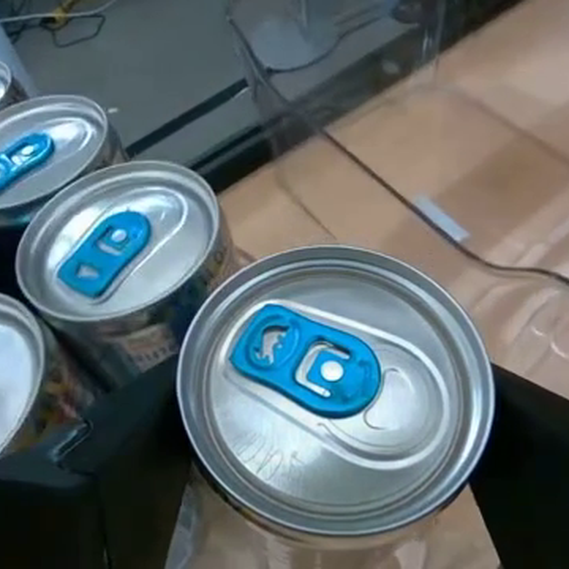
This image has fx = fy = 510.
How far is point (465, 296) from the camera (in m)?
0.260
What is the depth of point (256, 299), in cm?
9.4
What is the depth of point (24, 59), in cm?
222.7
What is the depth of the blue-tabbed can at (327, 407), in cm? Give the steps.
True size ≈ 5.1 cm
Endpoints: (180, 407), (493, 407)
Apparent size = 493 - 180 = 313 px
Depth = focal length * true size / apparent size = 510 * 5.1 / 313 = 8.3 cm
